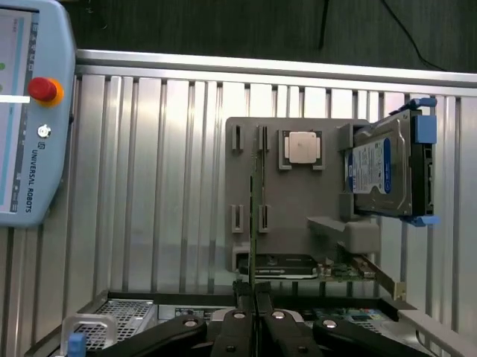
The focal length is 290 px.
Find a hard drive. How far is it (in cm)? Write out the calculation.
Location: (388, 163)
Endpoints: (388, 215), (392, 115)
Apparent span = √((392 − 388)² + (215 − 115)²) = 100 px
Real span ≈ 10.3 cm
Depth = focal length × real span / apparent span = 290 × 10.3 / 100 = 29.9 cm
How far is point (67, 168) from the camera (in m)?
0.40
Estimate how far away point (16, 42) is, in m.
0.38
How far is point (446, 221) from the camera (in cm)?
43.2
